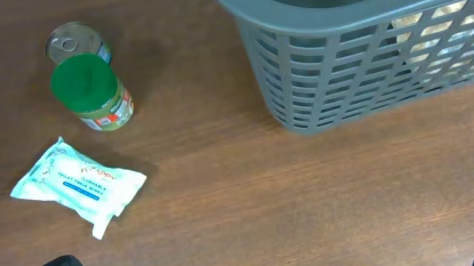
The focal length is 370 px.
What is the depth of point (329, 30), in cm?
21.2
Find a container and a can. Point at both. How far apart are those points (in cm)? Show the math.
Container: pixel (88, 88), depth ≈ 41.5 cm
Can: pixel (75, 40), depth ≈ 49.3 cm
Difference in the image plane ≈ 9.7 cm
Depth difference = 49.3 - 41.5 = 7.8 cm
Straight-line distance = sqrt(difference in the image plane^2 + depth difference^2) = sqrt(9.7^2 + 7.8^2) = 12.4 cm
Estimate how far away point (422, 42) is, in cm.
32.4
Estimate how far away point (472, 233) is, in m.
0.440
